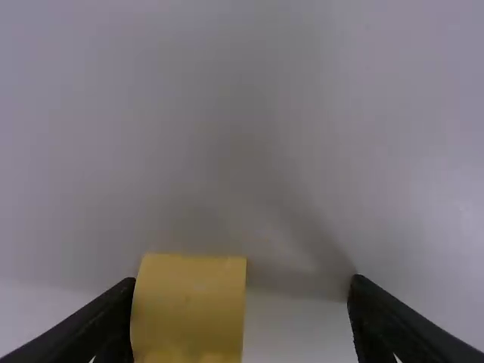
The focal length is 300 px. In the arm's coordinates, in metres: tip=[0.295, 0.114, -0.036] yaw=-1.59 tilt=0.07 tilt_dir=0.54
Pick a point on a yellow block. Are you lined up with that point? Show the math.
Yellow block: at (189, 300)
Going straight down, the gripper lands at: (245, 293)
Offset right in the image ≈ -0.015 m
Offset up in the image ≈ 0.009 m (measured parallel to the ground, though from here the point appears below the landing spot)
Image right, in the arm's axes = (cos(yaw), sin(yaw)) = (cos(-1.59), sin(-1.59)) = (-0.019, -1.000)
Image up, in the arm's axes = (-sin(yaw), cos(yaw)) = (1.000, -0.019)
Move = offset right * image right + offset up * image up = -0.015 * (-0.019, -1.000) + 0.009 * (1.000, -0.019) = (0.009, 0.015) m
New position = tip + move = (0.295, 0.114) + (0.009, 0.015) = (0.304, 0.129) m
Length of the move = sqrt(0.009^2 + 0.015^2) = 0.017 m
Lined up (within 0.02 m)? 0.017 < 0.02, so yes
